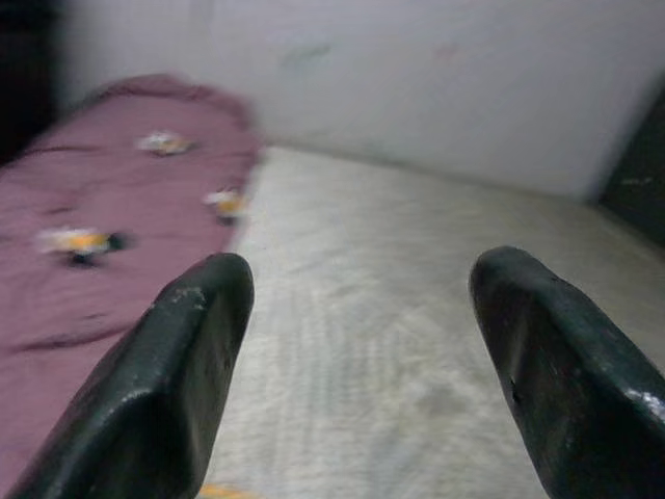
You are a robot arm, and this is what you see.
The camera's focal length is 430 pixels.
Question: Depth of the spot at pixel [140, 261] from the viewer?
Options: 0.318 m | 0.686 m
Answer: 0.686 m

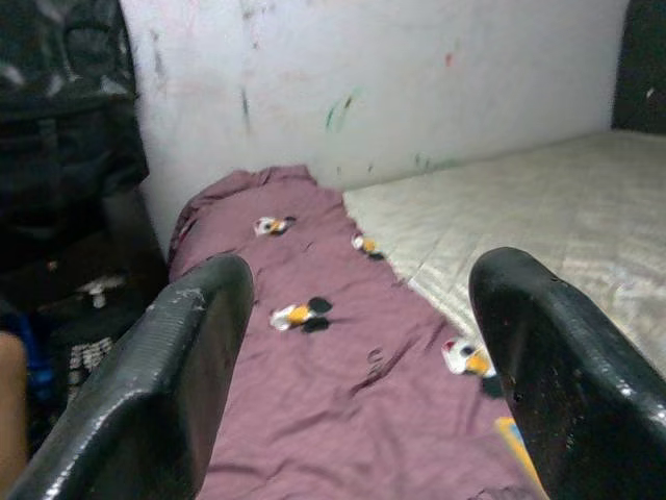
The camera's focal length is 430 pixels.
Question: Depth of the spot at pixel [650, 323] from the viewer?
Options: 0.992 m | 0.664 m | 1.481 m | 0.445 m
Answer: 0.664 m

